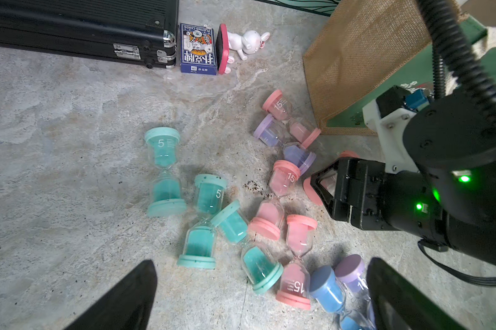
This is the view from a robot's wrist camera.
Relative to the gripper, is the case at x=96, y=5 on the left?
yes
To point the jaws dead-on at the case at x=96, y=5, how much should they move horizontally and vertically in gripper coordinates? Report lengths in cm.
22.3 to the left / 11.9 up
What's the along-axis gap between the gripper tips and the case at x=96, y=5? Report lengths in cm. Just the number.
27.6
